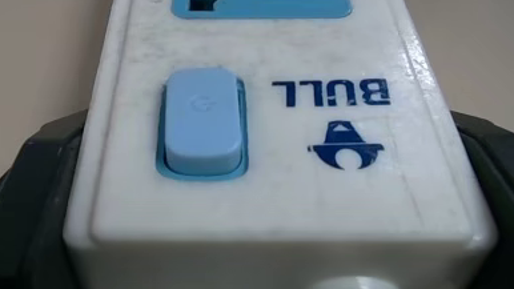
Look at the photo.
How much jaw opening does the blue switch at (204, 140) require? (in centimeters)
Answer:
1 centimeter
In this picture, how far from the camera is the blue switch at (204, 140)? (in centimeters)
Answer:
7 centimeters
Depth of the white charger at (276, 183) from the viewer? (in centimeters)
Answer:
7 centimeters
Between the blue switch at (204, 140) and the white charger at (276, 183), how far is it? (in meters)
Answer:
0.01 meters
